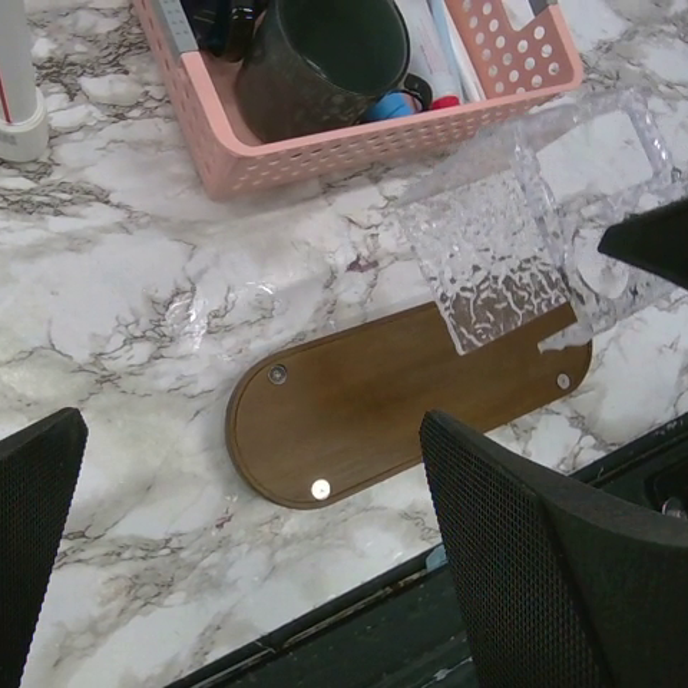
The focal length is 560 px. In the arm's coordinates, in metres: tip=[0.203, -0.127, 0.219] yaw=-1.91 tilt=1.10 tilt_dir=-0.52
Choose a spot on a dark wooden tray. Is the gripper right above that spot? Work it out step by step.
Dark wooden tray: pixel (331, 409)
Going straight down, the gripper lands at: (151, 446)
Offset right in the image: about 0.110 m
Offset up in the image: about 0.023 m
Image right, in the arm's axes = (cos(yaw), sin(yaw)) = (cos(-1.91), sin(-1.91)) = (-0.333, -0.943)
Image up, in the arm's axes = (-sin(yaw), cos(yaw)) = (0.943, -0.333)
Move = offset right * image right + offset up * image up = 0.110 * (-0.333, -0.943) + 0.023 * (0.943, -0.333) = (-0.015, -0.111) m
New position = tip + move = (0.203, -0.127) + (-0.015, -0.111) = (0.188, -0.238) m
Length of the move = sqrt((-0.015)^2 + (-0.111)^2) = 0.112 m
Lined up (within 0.02 m)? 0.112 >= 0.02, so no
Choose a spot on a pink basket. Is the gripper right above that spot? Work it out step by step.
Pink basket: pixel (528, 65)
Going straight down, the gripper lands at: (151, 446)
Offset right in the image: about 0.272 m
Offset up in the image: about 0.294 m
Image right, in the arm's axes = (cos(yaw), sin(yaw)) = (cos(-1.91), sin(-1.91)) = (-0.333, -0.943)
Image up, in the arm's axes = (-sin(yaw), cos(yaw)) = (0.943, -0.333)
Move = offset right * image right + offset up * image up = 0.272 * (-0.333, -0.943) + 0.294 * (0.943, -0.333) = (0.187, -0.354) m
New position = tip + move = (0.203, -0.127) + (0.187, -0.354) = (0.390, -0.481) m
Length of the move = sqrt(0.187^2 + (-0.354)^2) = 0.400 m
Lined up (within 0.02 m)? 0.400 >= 0.02, so no
